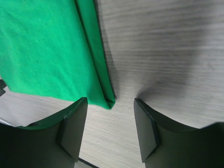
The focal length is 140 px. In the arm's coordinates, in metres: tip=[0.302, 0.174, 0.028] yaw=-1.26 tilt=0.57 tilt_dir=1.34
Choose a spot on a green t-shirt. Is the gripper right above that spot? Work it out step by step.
Green t-shirt: pixel (46, 49)
Spot straight below the gripper: (116, 92)
Gap right in the image ≈ -0.095 m
Gap up in the image ≈ 0.039 m
Image right, in the arm's axes = (cos(yaw), sin(yaw)) = (cos(-1.26), sin(-1.26)) = (0.306, -0.952)
Image up, in the arm's axes = (-sin(yaw), cos(yaw)) = (0.952, 0.306)
Move = gap right × image right + gap up × image up = -0.095 × (0.306, -0.952) + 0.039 × (0.952, 0.306) = (0.008, 0.102) m
Goal = tip + move = (0.302, 0.174) + (0.008, 0.102) = (0.310, 0.276) m
Length of the move = √(0.008² + 0.102²) = 0.102 m
Lined up (within 0.02 m)? 0.102 ≥ 0.02, so no
